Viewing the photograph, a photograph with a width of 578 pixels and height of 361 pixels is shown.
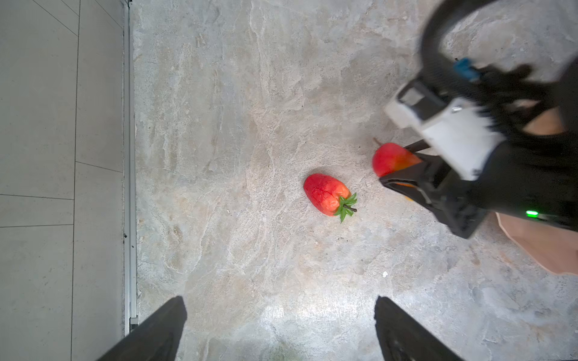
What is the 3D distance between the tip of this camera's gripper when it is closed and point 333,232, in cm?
24.6

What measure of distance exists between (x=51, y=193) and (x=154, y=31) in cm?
32.3

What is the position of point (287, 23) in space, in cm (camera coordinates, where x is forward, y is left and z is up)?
(36.6, -0.9, 27.5)

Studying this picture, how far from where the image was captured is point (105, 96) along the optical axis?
0.388 meters

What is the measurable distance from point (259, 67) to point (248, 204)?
0.230 meters

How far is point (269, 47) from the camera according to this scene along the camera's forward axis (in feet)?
1.196

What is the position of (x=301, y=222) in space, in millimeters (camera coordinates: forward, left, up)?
(331, -31, -57)

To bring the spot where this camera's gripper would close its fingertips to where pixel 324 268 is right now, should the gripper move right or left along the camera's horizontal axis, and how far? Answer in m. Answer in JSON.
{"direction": "right", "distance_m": 0.068}

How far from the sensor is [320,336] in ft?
1.040

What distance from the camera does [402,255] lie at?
314 mm

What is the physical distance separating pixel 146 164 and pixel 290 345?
1.271 ft

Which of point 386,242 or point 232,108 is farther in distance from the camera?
point 232,108

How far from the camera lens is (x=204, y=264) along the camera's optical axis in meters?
0.347

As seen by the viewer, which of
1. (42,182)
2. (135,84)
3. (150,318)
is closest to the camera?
(150,318)

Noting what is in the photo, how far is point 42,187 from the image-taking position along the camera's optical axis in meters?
0.293

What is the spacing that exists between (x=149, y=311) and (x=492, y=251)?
558 millimetres

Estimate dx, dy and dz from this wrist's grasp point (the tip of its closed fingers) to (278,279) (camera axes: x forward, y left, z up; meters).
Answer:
(0.235, 0.006, -0.091)

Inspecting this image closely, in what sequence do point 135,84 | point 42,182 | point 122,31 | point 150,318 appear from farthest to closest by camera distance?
point 122,31 > point 135,84 > point 42,182 > point 150,318

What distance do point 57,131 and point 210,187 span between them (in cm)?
24.1

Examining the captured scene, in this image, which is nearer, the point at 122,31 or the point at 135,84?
the point at 135,84

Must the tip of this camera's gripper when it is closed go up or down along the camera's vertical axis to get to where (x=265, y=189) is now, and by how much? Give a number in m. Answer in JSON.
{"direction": "up", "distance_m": 0.046}

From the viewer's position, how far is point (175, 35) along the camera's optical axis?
15.39 inches

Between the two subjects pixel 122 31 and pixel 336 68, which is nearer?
pixel 336 68

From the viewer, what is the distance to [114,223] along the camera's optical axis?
1.269ft

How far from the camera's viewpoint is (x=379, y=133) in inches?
13.20

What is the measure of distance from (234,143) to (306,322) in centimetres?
30.1

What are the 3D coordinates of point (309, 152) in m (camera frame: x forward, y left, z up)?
(0.341, -0.046, 0.052)
